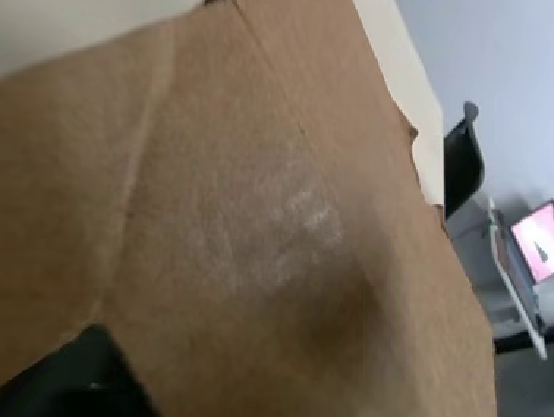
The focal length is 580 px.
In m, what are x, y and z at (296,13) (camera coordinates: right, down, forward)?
(0.003, -0.033, 0.095)

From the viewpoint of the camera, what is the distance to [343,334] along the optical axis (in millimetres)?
87

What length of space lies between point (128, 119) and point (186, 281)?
0.02m

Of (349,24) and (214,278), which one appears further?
(349,24)

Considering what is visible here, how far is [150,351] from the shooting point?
0.206 feet

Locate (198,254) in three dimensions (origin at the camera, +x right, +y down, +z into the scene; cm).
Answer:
(-0.9, 0.5, 6.8)

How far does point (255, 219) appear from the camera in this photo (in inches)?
2.96

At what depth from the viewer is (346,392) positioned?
0.284ft

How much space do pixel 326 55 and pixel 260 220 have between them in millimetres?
39

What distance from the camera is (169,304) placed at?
0.06m

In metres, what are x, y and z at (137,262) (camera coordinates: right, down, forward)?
(-0.014, 0.005, 0.063)

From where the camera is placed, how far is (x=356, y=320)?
0.298ft

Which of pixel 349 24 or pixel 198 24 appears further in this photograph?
pixel 349 24

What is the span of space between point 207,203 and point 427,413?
56 millimetres

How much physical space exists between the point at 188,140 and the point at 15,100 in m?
0.02

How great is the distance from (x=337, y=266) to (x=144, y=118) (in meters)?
0.04

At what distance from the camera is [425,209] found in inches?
5.11

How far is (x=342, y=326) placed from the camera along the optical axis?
0.09m

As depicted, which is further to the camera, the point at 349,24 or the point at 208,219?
the point at 349,24

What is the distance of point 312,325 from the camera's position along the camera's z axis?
80 millimetres
